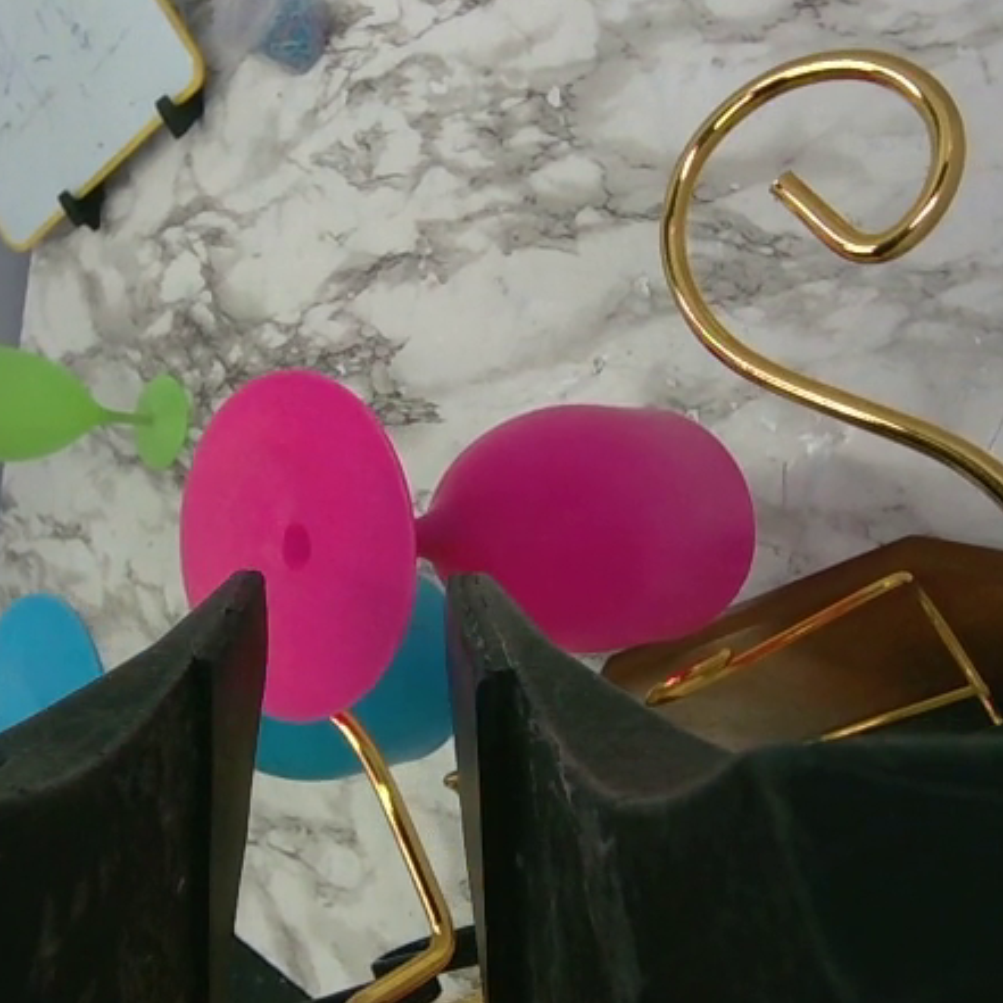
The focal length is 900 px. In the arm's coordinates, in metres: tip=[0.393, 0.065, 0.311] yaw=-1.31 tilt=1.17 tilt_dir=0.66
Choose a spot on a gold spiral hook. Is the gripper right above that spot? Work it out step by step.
Gold spiral hook: at (885, 71)
Going straight down, the gripper lands at: (748, 583)
Error right in the picture ≈ 0.078 m
Error up in the picture ≈ 0.074 m
Picture right, in the arm's axes = (cos(yaw), sin(yaw)) = (cos(-1.31), sin(-1.31)) = (0.258, -0.966)
Picture up, in the arm's axes = (-sin(yaw), cos(yaw)) = (0.966, 0.258)
Move = error right · picture right + error up · picture up = 0.078 · (0.258, -0.966) + 0.074 · (0.966, 0.258) = (0.092, -0.056) m
Target = tip + move = (0.393, 0.065) + (0.092, -0.056) = (0.485, 0.009) m
Length of the move = √(0.092² + (-0.056)²) = 0.108 m
Lined up (within 0.02 m)? 0.108 ≥ 0.02, so no
